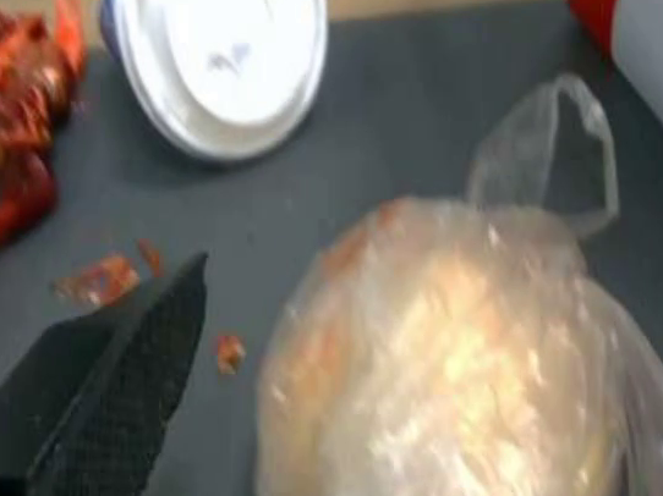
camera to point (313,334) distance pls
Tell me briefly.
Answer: Estimated at 157 mm.
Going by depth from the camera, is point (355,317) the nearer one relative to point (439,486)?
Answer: no
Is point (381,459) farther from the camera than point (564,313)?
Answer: no
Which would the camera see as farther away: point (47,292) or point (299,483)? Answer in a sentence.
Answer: Point (47,292) sits farther back.
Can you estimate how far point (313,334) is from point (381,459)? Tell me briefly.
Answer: Roughly 37 mm in a straight line.
